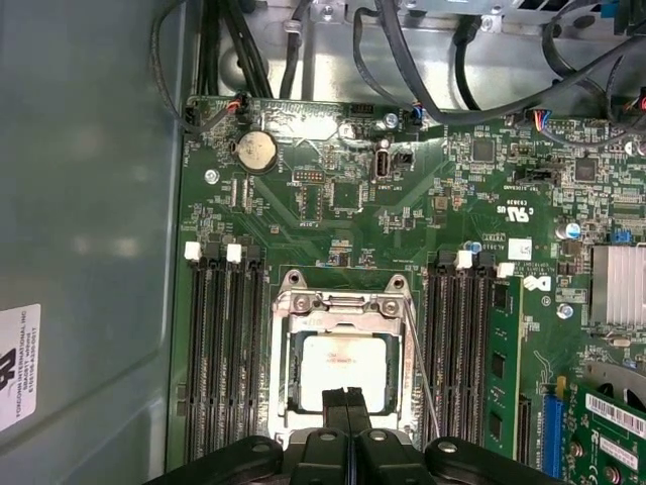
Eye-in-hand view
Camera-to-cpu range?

The cpu sits 20.4 cm from the camera.

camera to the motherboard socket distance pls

The depth at the motherboard socket is 20.8 cm.

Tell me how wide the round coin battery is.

The width of the round coin battery is 2.3 cm.

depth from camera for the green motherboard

Measured from the camera, the green motherboard is 21.5 cm away.

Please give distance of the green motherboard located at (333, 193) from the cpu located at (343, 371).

From the green motherboard to the cpu it is 9.3 cm.

